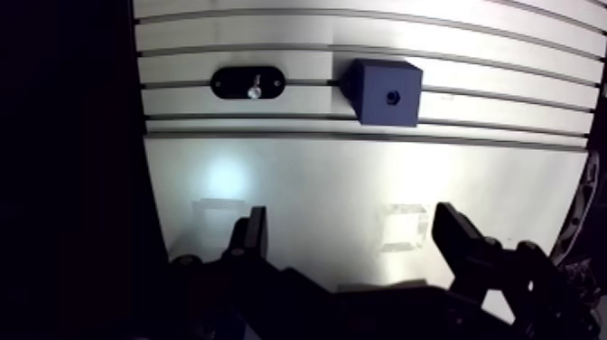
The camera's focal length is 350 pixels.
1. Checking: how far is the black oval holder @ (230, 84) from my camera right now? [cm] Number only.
46.0
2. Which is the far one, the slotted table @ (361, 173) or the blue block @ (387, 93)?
slotted table
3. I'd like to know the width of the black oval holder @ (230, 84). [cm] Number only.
4.5
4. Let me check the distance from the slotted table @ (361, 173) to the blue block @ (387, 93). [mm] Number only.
145
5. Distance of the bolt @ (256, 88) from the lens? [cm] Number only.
42.7
